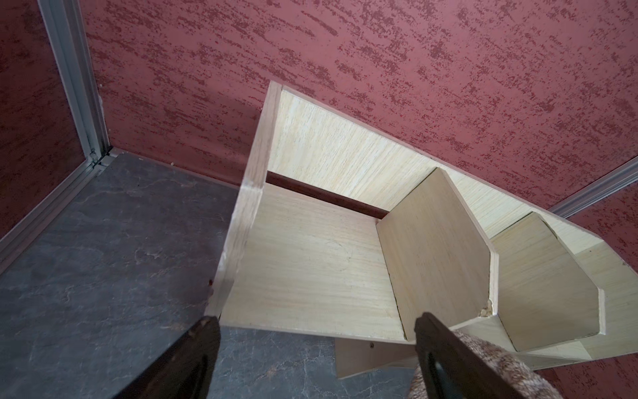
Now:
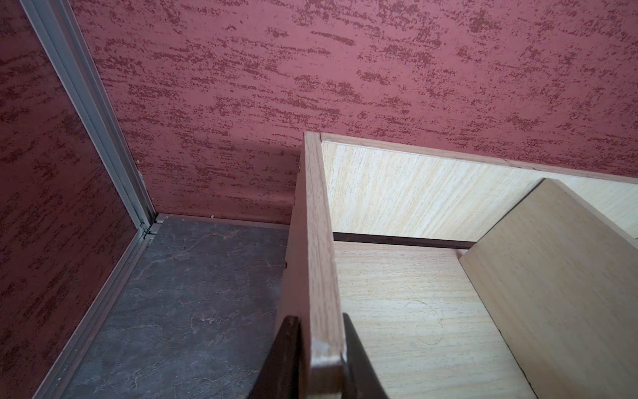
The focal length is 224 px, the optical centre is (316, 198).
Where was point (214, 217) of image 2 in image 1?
[174, 165]
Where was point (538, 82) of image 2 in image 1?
[472, 114]
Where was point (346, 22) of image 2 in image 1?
[333, 13]
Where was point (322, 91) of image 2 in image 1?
[302, 69]
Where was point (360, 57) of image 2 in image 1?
[340, 48]
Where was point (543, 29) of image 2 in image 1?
[481, 72]
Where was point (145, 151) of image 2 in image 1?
[111, 76]
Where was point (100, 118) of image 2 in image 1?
[67, 26]
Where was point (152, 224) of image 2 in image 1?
[103, 156]
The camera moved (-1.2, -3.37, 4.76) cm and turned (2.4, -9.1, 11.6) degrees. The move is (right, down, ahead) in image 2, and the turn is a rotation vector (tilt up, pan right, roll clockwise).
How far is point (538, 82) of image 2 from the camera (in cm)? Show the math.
Same point in image 1: (472, 114)
Lens distortion: small, but non-square pixels can throw off triangulation
Estimated depth ≈ 37.6 cm
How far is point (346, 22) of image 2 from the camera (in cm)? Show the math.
Same point in image 1: (333, 13)
Lens distortion: small, but non-square pixels can throw off triangulation
Estimated depth ≈ 31.0 cm
